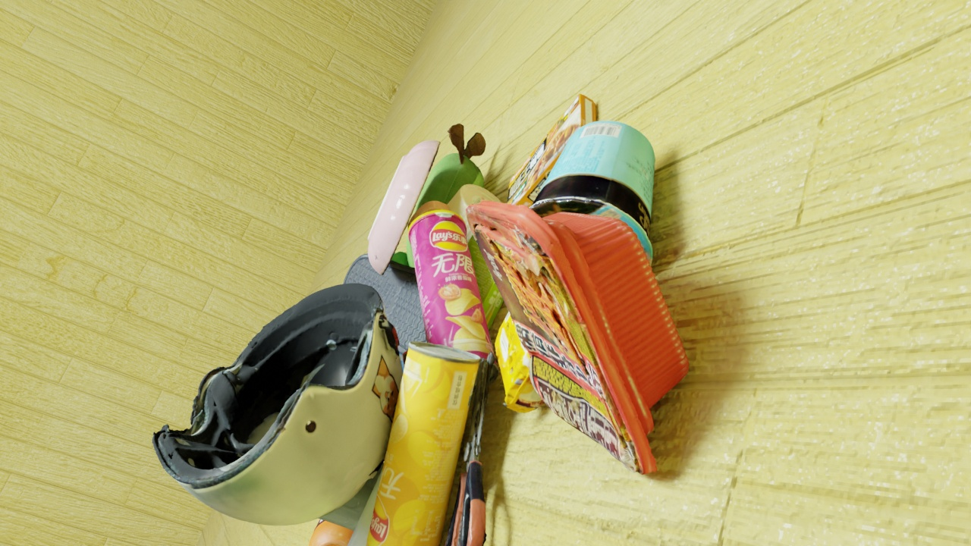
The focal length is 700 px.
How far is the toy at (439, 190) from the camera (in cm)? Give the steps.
Edges: (472, 136), (411, 268)
Actual span across the view ≈ 22.0 cm
Span in pixels = √((472 − 411)² + (268 − 136)²) = 145 px
Distance from the camera = focal length × actual span / span in pixels = 700 × 22.0 / 145 = 106.2 cm
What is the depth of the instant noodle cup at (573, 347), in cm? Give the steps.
Edges: (531, 210), (640, 473)
Actual span across the view ≈ 19.5 cm
Span in pixels = √((640 − 531)² + (473 − 210)²) = 285 px
Distance from the camera = focal length × actual span / span in pixels = 700 × 19.5 / 285 = 47.9 cm
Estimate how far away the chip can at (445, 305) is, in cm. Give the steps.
Edges: (446, 205), (486, 386)
Actual span across the view ≈ 20.5 cm
Span in pixels = √((486 − 446)² + (386 − 205)²) = 185 px
Distance from the camera = focal length × actual span / span in pixels = 700 × 20.5 / 185 = 77.6 cm
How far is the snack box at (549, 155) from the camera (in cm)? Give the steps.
Edges: (592, 99), (510, 203)
Actual span across the view ≈ 15.8 cm
Span in pixels = √((592 − 510)² + (203 − 99)²) = 132 px
Distance from the camera = focal length × actual span / span in pixels = 700 × 15.8 / 132 = 83.8 cm
